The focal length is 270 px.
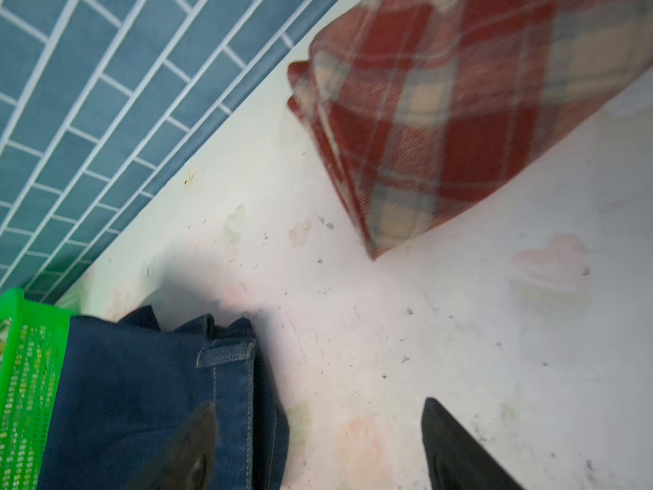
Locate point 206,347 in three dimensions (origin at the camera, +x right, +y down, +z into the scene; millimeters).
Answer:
(-115, 92, 253)

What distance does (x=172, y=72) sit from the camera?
0.349 m

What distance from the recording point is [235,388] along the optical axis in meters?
0.221

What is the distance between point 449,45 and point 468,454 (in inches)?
9.19

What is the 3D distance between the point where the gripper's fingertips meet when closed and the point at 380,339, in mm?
132

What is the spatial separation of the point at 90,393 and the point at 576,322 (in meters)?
0.397

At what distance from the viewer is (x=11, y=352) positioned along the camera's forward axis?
39.2 cm

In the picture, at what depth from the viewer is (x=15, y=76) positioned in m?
0.297

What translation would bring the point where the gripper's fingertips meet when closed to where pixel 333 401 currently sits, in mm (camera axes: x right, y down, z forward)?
(10, 66, 129)

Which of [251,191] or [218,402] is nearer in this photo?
[218,402]

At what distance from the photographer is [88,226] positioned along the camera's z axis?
1.640ft

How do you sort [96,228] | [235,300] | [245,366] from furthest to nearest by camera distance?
[96,228] → [235,300] → [245,366]

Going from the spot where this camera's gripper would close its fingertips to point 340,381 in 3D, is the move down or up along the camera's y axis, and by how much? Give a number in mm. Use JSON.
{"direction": "down", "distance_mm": 51}

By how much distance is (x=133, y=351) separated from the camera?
0.261m

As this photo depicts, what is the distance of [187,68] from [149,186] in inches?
8.52

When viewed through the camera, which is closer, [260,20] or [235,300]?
[235,300]

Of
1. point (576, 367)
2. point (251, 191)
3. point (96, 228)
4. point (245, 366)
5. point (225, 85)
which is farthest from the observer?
point (96, 228)

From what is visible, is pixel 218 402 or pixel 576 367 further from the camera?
pixel 218 402

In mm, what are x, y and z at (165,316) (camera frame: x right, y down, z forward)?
(-223, 93, 367)

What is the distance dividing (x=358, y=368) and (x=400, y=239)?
10.1cm

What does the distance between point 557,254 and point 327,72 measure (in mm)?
208

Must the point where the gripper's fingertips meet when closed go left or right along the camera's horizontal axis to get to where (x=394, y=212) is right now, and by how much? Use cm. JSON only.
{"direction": "right", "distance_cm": 5.3}

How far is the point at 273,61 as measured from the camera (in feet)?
1.257

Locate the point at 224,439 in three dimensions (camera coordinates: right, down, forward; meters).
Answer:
(-0.078, 0.139, 0.201)

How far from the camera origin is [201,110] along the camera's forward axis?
40.1 cm

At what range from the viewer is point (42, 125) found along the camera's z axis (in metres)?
0.344

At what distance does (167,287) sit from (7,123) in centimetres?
26.4
